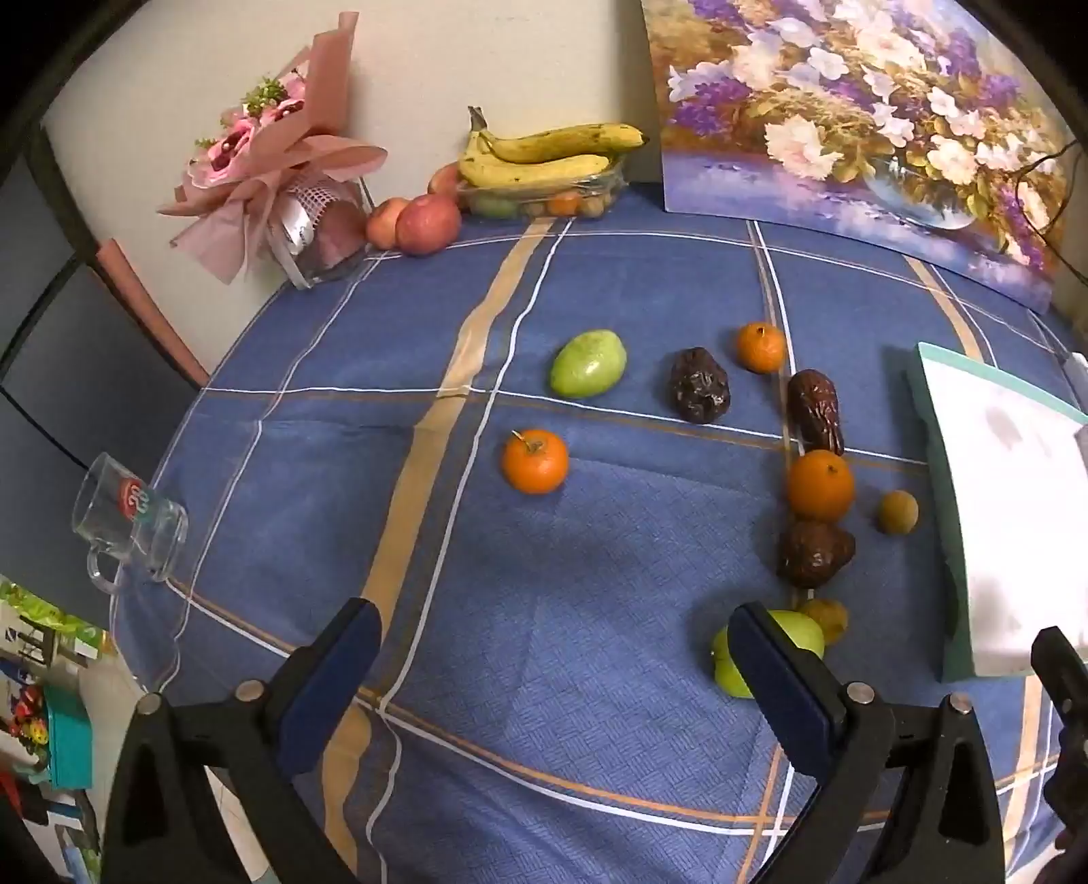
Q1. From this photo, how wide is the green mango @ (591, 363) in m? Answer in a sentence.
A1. The true width of the green mango @ (591, 363) is 0.051m.

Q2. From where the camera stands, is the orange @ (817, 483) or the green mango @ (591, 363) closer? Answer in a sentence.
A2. Between the orange @ (817, 483) and the green mango @ (591, 363), the one that comes first in depth is the orange.

